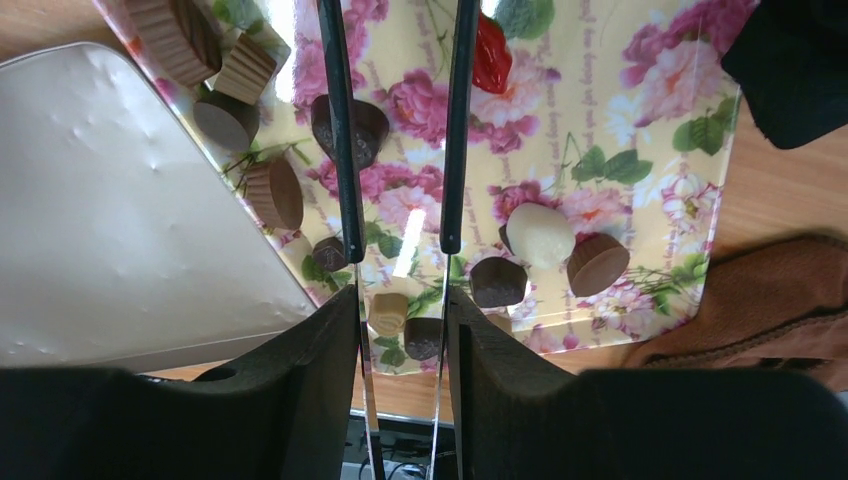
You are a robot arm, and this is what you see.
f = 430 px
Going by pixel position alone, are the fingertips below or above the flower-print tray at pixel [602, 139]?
below
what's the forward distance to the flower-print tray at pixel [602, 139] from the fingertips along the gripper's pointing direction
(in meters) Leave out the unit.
0.074
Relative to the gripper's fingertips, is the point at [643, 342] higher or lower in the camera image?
lower
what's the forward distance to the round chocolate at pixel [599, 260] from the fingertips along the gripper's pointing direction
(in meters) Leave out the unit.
0.050
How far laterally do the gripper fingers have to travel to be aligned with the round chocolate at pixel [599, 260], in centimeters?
right 9.6
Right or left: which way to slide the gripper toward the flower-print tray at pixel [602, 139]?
right
